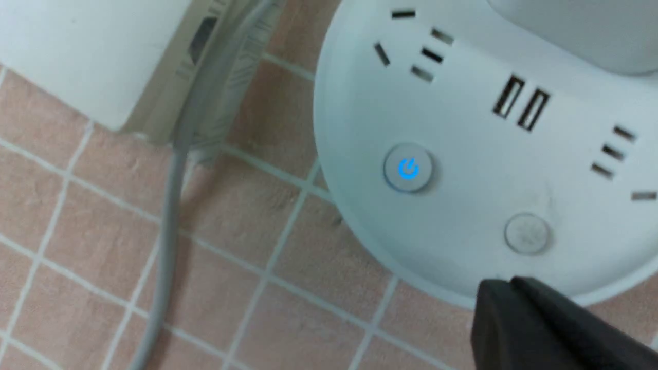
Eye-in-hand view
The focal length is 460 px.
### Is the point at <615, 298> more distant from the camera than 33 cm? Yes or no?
No

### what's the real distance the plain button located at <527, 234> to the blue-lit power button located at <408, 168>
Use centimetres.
Looks like 4.4 cm.

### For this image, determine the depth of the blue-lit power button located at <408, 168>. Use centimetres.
The blue-lit power button located at <408, 168> sits about 15.8 cm away.

